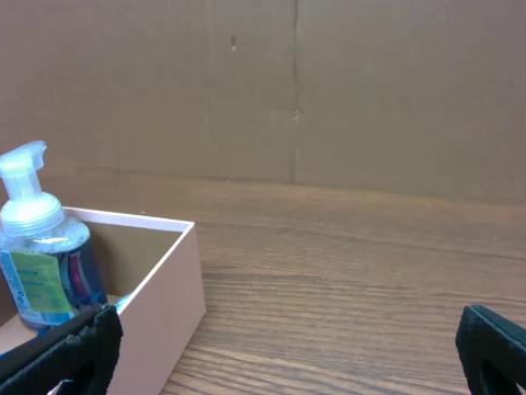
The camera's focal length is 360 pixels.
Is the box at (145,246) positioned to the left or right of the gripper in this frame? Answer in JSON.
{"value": "left"}
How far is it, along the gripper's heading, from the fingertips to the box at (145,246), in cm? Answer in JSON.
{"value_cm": 21.3}
